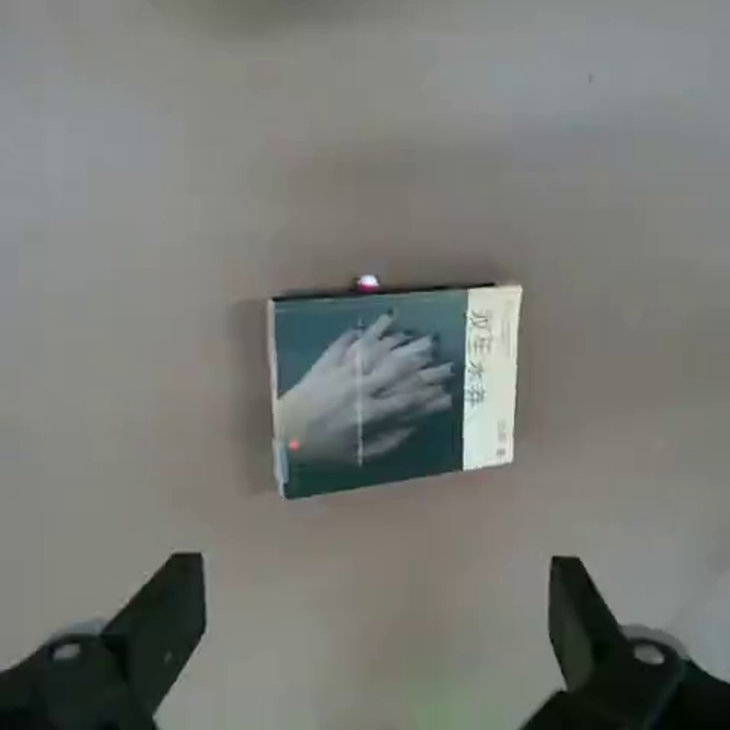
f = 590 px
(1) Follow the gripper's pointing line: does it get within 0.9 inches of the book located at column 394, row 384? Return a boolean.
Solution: true
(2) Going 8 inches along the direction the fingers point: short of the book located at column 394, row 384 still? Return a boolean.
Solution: true
